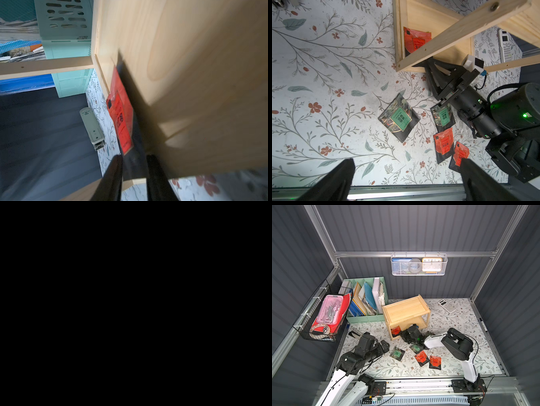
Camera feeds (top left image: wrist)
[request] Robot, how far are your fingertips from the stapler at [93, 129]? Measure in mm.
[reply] 293mm
